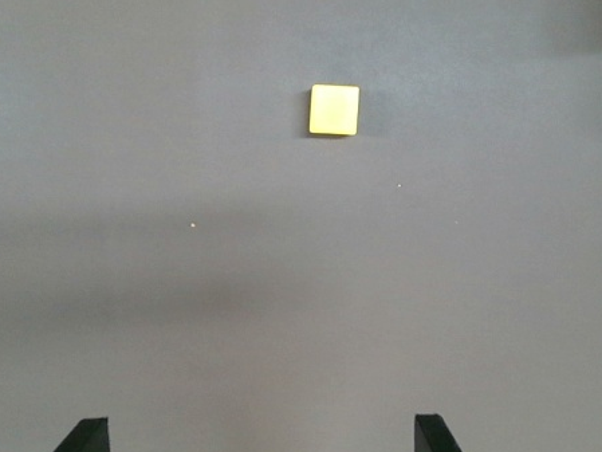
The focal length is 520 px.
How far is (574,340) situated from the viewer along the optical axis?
24.92 inches

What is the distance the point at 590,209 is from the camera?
605 mm

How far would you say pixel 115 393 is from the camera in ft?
2.121

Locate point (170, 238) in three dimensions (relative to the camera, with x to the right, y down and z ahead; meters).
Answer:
(-0.153, 0.014, 0.611)

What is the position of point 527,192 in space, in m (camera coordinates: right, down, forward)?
(0.262, -0.039, 0.601)

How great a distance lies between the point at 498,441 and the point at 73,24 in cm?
71.4

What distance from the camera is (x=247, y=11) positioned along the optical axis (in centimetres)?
56.7

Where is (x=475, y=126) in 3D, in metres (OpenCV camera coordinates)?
(0.197, -0.112, 0.589)

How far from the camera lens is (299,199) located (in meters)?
0.603

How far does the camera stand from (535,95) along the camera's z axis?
0.582 meters

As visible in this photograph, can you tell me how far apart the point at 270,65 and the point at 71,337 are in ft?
1.331

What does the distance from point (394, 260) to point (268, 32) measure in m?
0.296

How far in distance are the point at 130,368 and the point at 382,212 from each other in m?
0.364

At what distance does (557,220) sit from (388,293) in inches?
8.43

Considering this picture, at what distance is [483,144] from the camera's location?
1.942ft

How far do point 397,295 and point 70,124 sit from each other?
0.429 m

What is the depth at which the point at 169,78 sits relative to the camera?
0.579 m

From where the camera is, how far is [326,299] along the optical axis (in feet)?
2.048

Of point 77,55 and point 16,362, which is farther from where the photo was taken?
point 16,362

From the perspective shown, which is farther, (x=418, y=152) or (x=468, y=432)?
(x=468, y=432)

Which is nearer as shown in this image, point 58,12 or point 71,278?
point 58,12
